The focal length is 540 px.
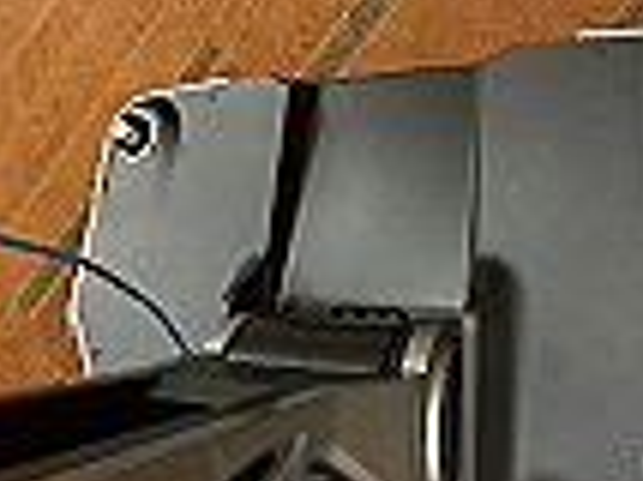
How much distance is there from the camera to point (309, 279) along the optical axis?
0.492 metres

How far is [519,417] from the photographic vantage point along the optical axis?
0.360 metres

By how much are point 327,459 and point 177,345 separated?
289 millimetres

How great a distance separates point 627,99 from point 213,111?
1.244ft

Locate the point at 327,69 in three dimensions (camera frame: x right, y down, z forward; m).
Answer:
(0.011, -0.254, 0.806)

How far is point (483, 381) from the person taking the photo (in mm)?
373

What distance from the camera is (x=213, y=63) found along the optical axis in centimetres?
90.1

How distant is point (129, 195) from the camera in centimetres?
58.0

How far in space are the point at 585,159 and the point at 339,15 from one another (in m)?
0.530

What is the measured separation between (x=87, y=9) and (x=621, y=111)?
3.255ft

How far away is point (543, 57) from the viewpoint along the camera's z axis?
411 mm

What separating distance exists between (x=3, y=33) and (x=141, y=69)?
0.384 m

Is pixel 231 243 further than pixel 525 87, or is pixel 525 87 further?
pixel 231 243

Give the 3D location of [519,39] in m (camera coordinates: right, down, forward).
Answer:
(0.258, -0.263, 0.678)

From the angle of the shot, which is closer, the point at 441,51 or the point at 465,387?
the point at 465,387

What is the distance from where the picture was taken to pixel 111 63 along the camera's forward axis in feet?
3.324

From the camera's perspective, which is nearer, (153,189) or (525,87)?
(525,87)

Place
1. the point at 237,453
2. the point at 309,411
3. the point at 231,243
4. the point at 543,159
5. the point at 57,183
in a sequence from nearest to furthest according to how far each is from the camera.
the point at 237,453 < the point at 309,411 < the point at 543,159 < the point at 231,243 < the point at 57,183

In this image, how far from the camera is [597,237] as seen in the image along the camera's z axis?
36.9 cm

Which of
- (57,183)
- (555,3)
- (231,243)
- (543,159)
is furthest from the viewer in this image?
(57,183)

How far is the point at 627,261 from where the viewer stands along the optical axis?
0.358 meters

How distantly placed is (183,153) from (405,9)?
40.1cm

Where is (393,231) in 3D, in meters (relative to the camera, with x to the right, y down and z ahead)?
(0.063, -0.008, 0.469)
